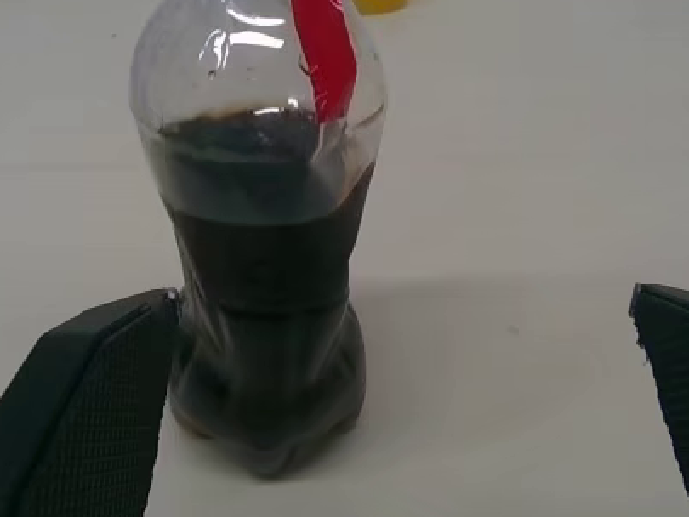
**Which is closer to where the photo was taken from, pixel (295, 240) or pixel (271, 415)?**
pixel (295, 240)

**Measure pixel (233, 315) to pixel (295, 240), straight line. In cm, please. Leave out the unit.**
2.6

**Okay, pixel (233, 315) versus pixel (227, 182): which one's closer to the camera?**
pixel (227, 182)

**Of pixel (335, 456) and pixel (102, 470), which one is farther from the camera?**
pixel (335, 456)

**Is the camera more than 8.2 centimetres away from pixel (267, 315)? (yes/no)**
yes

